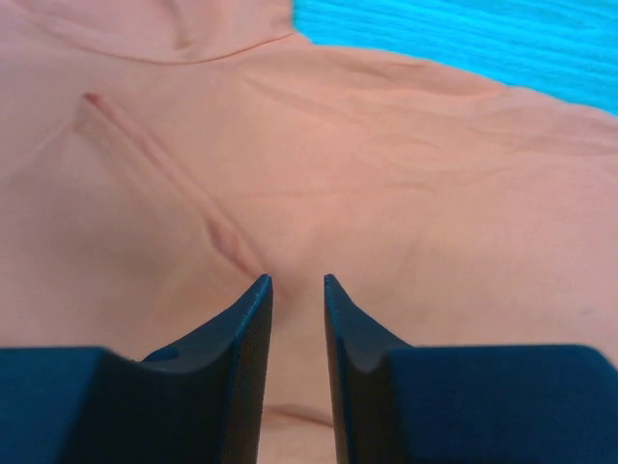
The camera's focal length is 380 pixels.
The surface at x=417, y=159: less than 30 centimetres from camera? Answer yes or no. yes
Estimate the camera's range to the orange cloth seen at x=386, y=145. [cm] 21.1 centimetres
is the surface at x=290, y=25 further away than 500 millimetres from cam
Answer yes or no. no
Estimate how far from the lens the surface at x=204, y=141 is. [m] 0.206 metres
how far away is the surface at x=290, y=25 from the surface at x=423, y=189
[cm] 11.9 centimetres
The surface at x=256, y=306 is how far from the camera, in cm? 11.0 centimetres
